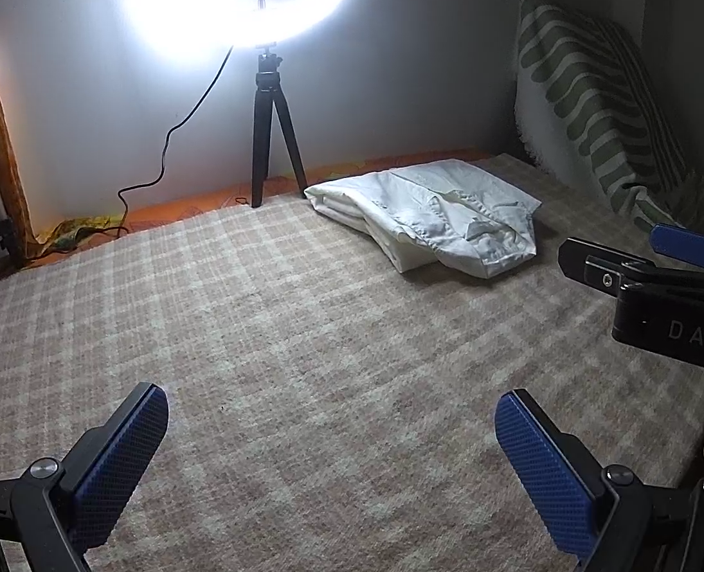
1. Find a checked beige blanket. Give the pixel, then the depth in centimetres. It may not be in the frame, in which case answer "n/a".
(227, 340), 30.6 centimeters
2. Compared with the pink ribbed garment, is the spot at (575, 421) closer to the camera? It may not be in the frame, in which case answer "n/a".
n/a
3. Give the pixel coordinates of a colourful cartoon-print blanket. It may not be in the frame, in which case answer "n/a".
n/a
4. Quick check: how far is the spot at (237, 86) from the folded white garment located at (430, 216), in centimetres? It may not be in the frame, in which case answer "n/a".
The spot at (237, 86) and the folded white garment located at (430, 216) sit about 30.9 centimeters from each other.
